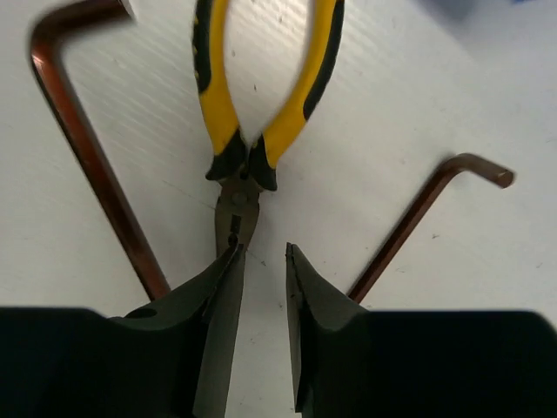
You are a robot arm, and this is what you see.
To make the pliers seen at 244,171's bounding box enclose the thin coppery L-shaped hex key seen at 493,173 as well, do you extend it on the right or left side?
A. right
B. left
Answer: A.
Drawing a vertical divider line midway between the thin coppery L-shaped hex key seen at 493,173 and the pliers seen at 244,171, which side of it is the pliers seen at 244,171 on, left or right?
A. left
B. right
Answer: A.
